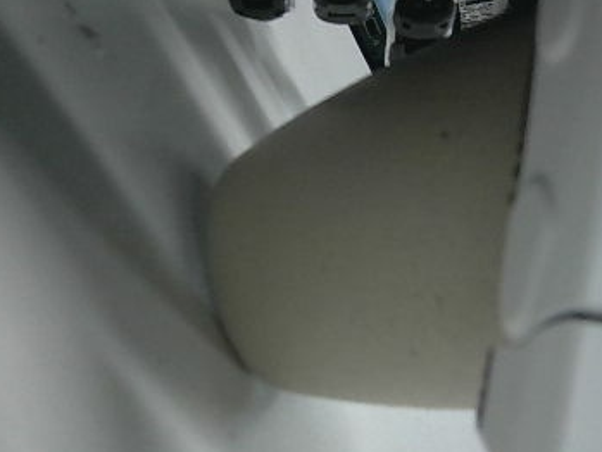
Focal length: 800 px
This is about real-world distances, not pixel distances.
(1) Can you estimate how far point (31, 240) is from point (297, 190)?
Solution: around 42mm
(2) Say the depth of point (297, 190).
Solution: around 133mm
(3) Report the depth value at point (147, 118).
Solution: around 163mm
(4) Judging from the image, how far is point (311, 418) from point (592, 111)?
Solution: around 130mm
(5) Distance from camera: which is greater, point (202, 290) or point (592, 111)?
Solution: point (202, 290)
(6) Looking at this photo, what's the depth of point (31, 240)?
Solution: around 114mm
